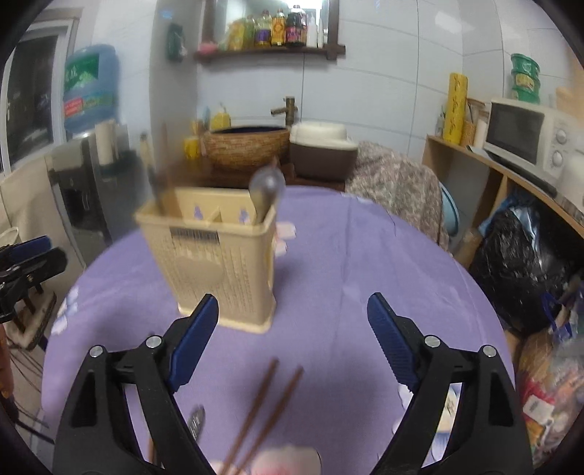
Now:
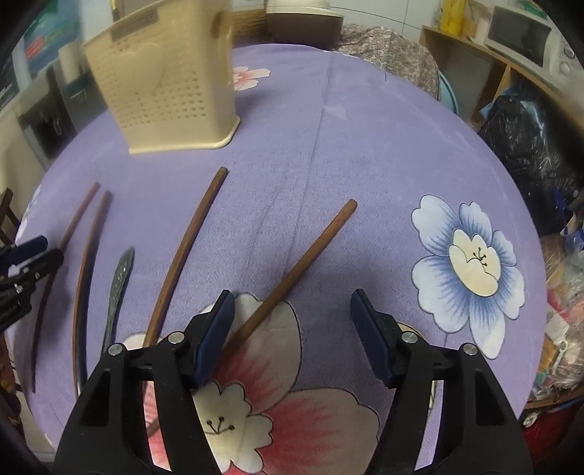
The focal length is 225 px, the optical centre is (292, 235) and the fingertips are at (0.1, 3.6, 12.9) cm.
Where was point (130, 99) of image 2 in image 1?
[186, 282]
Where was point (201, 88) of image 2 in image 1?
[252, 295]
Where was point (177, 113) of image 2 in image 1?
[230, 304]
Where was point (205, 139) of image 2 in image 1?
[251, 324]
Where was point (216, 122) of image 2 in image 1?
[260, 312]
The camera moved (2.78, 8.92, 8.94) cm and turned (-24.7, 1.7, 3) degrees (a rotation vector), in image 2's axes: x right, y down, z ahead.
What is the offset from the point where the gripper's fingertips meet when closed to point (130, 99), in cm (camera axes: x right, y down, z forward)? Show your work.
Same point in image 1: (186, 282)
Lens distortion: too large to triangulate
Depth by eye ≈ 14.1 cm
Right of the camera ≈ -15.4 cm
Down from the camera ≈ -12.9 cm
From the fingertips = (right, down, depth) − fingertips = (-15.4, -12.9, 14.1) − (0.1, 3.6, 12.9) = (-15.5, -16.5, 1.2) cm
Between the fingers? no
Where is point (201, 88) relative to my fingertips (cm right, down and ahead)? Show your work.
Same point in image 1: (252, 295)
Lens distortion: too large to triangulate
Depth by eye ≈ 14.4 cm
Right of the camera ≈ -7.5 cm
Down from the camera ≈ -12.1 cm
From the fingertips = (right, down, depth) − fingertips = (-7.5, -12.1, 14.4) − (0.1, 3.6, 12.9) = (-7.6, -15.7, 1.5) cm
Between the fingers? no
